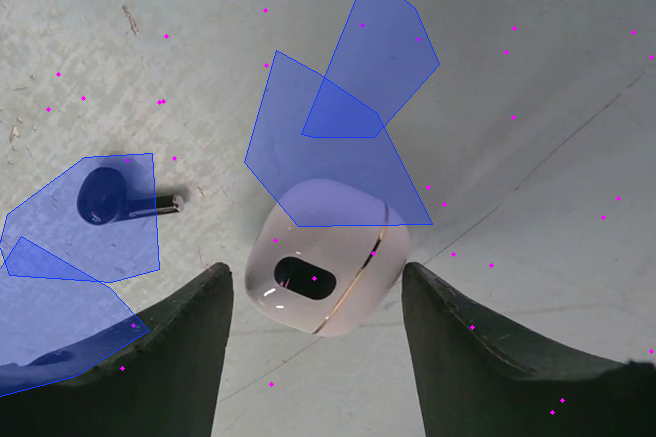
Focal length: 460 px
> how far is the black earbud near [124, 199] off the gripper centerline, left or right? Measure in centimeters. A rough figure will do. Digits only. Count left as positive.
6
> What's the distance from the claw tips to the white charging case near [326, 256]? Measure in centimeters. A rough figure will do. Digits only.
2
